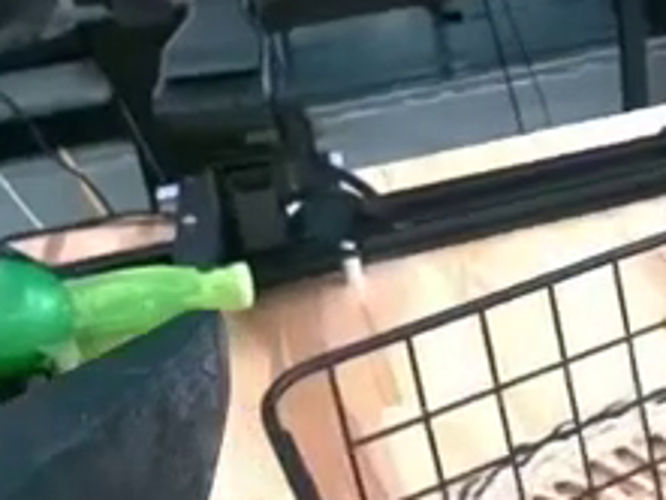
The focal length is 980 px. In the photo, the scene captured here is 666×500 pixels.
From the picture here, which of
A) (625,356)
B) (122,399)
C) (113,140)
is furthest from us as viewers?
(113,140)

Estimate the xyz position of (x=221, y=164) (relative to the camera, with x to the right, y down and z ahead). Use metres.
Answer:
(-0.070, -0.058, 0.664)

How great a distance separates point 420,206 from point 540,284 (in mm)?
365

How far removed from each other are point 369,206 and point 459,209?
0.213 feet

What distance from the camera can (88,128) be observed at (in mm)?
1017

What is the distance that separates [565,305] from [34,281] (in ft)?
0.983

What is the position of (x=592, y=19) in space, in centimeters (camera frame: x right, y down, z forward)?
(98.3, -87.5, 356.5)

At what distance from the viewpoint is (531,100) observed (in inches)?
129.77

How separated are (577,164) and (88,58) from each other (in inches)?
22.41

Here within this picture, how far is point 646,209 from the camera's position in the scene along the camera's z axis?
66.9 centimetres

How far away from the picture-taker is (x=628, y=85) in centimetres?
270.9

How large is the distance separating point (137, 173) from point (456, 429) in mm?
623

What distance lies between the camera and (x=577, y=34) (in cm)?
357.7

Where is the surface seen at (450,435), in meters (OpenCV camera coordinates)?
(0.061, 0.093, 0.496)

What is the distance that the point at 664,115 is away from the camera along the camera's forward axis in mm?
806

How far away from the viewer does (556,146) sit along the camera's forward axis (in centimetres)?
79.7

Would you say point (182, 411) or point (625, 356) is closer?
point (182, 411)

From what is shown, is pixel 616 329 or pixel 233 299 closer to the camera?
pixel 616 329

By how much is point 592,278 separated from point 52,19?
0.373m

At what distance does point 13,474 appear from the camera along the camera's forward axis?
7.4cm

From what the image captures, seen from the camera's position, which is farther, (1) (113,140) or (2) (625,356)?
(1) (113,140)

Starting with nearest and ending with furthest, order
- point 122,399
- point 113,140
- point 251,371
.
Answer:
point 122,399 → point 251,371 → point 113,140

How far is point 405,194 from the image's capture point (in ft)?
2.445
